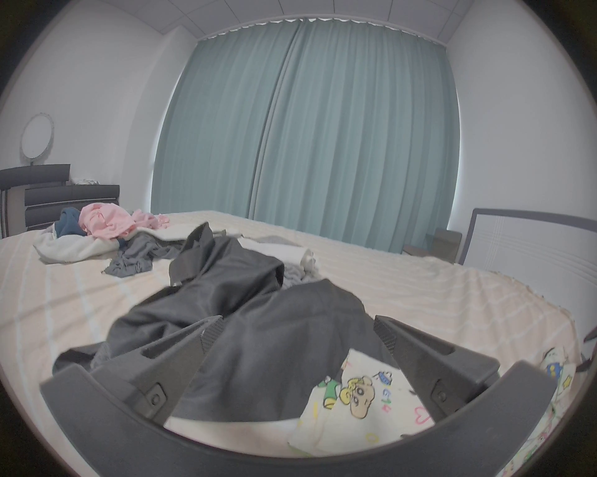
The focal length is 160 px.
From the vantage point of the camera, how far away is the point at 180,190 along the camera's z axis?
1.558m

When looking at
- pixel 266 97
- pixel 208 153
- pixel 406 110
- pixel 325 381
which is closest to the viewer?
pixel 325 381

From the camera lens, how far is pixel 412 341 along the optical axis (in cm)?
5.5

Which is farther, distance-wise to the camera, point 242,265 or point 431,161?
point 431,161

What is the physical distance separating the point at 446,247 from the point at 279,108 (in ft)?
5.895

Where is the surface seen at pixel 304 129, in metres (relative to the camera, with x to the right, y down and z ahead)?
(0.052, -0.909, 1.185)

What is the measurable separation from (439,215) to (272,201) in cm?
151.2

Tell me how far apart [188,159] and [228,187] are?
68.7cm

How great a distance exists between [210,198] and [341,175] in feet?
4.161

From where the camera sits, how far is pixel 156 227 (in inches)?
14.22

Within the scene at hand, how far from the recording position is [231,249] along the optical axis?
0.241m

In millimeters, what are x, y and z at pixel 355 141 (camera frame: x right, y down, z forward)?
(460, -776, 1128)

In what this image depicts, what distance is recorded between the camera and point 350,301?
0.817 ft

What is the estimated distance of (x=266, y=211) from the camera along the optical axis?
4.535 feet

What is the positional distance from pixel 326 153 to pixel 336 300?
4.092 feet

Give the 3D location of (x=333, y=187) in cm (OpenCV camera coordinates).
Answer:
(28.1, -40.8, 124.0)

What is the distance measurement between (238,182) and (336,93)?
118.3 cm

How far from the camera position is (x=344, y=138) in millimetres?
1143

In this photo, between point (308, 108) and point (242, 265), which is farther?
point (308, 108)

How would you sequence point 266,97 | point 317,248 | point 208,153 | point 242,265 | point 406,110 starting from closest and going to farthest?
point 242,265
point 317,248
point 406,110
point 266,97
point 208,153

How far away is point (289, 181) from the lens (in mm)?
1300

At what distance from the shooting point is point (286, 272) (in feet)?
0.939

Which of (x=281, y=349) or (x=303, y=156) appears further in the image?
(x=303, y=156)
